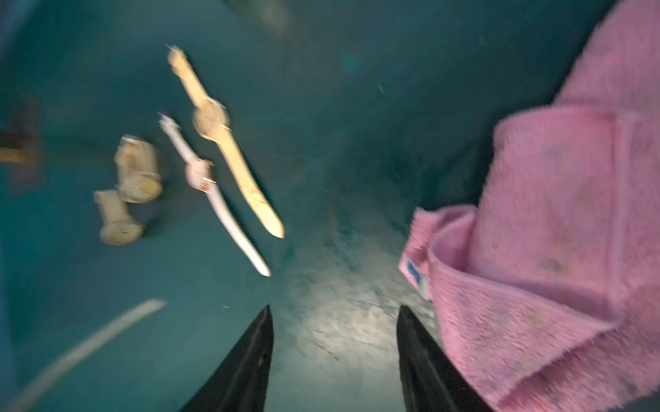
Between the white-strapped watch at (198,174) and the crumpled pink cloth at (553,213), my fingertips are closest to the crumpled pink cloth.
